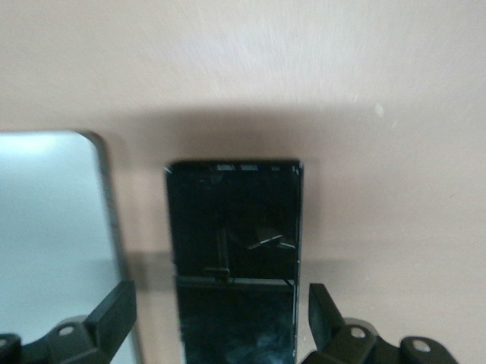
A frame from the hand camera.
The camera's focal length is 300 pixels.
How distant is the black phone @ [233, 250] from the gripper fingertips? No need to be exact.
1 in
